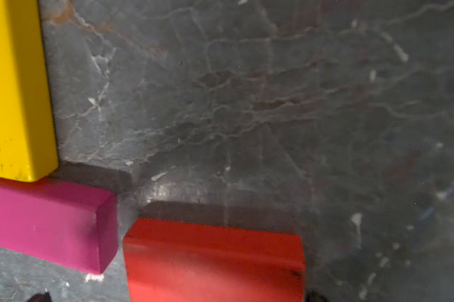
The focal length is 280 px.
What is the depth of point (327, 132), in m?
0.08
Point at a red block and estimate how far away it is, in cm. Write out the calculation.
Pixel: (213, 277)
Edge pixels: (126, 270), (304, 289)
Apparent span = sqrt((304 - 126)^2 + (289 - 270)^2) = 179 px
Actual span: about 5.9 cm
Depth = focal length * actual span / apparent span = 280 * 5.9 / 179 = 9.2 cm
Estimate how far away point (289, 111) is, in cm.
8.4
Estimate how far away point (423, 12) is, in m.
0.07
